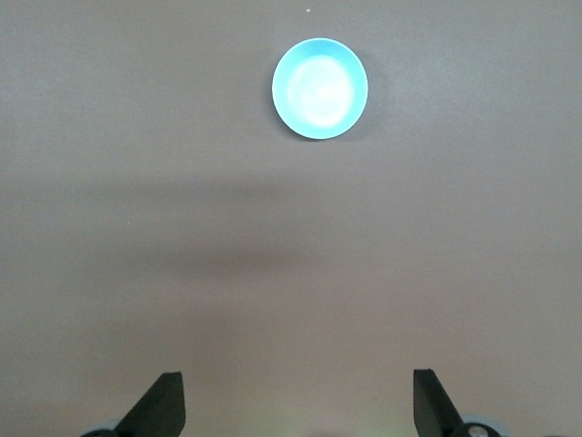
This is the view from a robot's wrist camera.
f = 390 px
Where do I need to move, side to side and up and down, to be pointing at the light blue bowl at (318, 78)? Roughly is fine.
Correction is 6 millimeters to the right and 227 millimeters up.
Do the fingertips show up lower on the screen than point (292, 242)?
Yes.
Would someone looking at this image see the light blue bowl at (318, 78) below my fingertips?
No.
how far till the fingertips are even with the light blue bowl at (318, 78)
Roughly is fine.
386 millimeters more.
